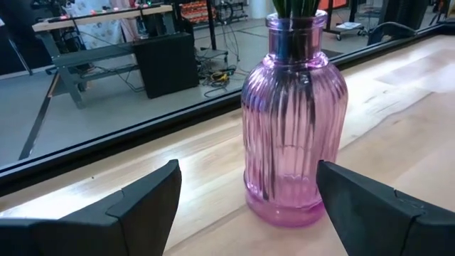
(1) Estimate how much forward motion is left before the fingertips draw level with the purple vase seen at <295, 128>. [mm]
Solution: Estimated 27 millimeters.
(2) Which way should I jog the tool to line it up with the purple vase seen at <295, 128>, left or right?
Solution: For the purple vase seen at <295, 128>, it's right.
